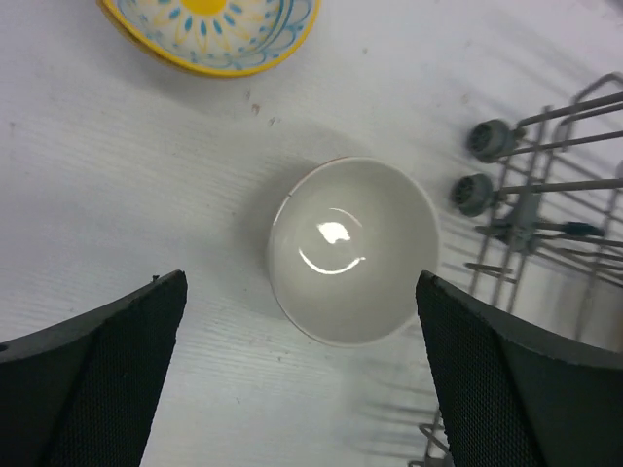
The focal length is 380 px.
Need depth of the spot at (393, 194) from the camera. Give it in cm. The depth is 25.4 cm.
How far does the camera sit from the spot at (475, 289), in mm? I'd say 333 mm.
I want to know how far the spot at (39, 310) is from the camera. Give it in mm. I'd say 225 mm.
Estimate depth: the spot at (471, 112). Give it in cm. Around 32.4 cm.
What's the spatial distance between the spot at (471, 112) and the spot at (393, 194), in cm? Somewhere around 13.4 cm.
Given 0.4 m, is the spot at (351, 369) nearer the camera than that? yes
